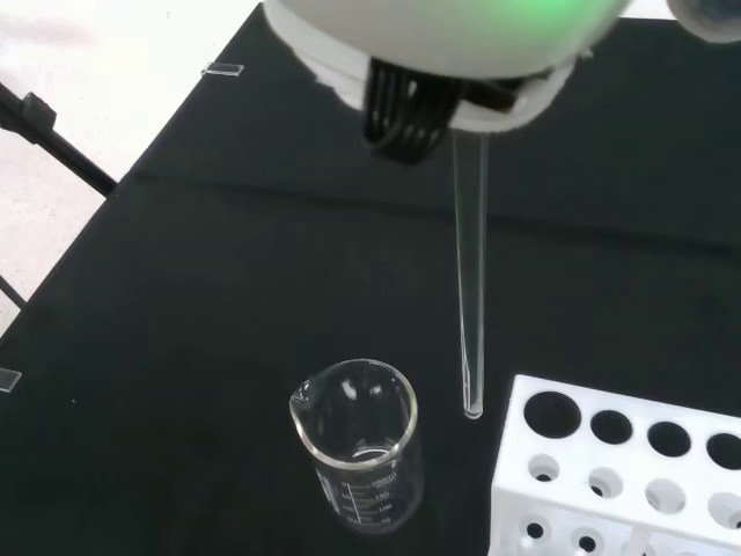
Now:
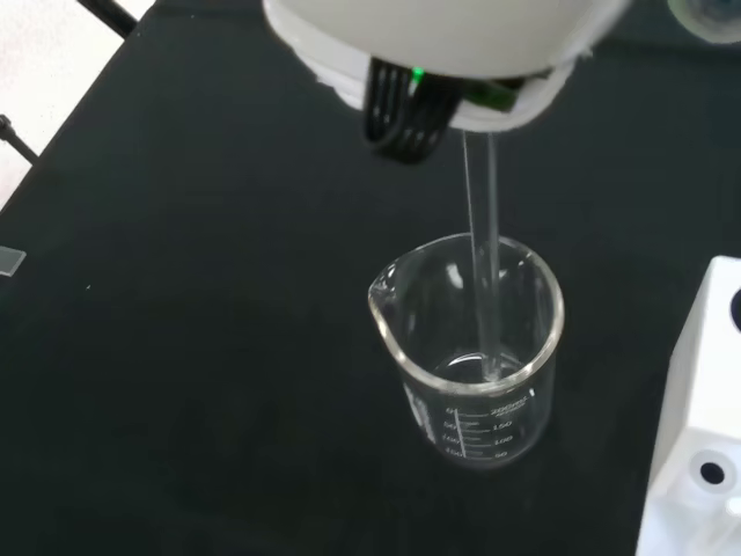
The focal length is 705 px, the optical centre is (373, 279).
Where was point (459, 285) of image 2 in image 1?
[352, 397]
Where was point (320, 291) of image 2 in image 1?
[257, 402]
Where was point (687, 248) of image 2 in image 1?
[525, 367]
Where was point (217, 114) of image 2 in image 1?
[179, 262]
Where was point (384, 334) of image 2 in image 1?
[300, 432]
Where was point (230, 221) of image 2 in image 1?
[188, 348]
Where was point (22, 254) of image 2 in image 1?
[19, 374]
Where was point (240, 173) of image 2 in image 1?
[197, 309]
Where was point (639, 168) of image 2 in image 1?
[494, 308]
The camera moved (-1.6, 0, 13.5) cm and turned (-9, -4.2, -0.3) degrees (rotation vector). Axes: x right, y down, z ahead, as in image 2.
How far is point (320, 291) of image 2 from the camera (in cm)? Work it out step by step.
In image 1: (257, 402)
Lens distortion: small
With the camera's turn undone = (257, 402) rotated by (9, 4.2, 0.3) degrees = (311, 289)
Disparity in x = 311 - 320 = -9 px, too small to triangulate
Depth by eye ≈ 39.5 cm
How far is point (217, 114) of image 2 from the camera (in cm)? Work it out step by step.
In image 1: (179, 262)
Lens distortion: small
With the camera's turn undone = (179, 262) rotated by (9, 4.2, 0.3) degrees = (231, 150)
Disparity in y = 150 - 114 = 36 px
Pixels from centre = 150 - 279 = -129 px
Depth = (focal length * move down - pixels from centre * move ahead) / disparity = (705 * 0 - (-129) * 13.5) / 36 = (0 - (-1741.5)) / 36 = 1741.5 / 36 = 48.4 cm
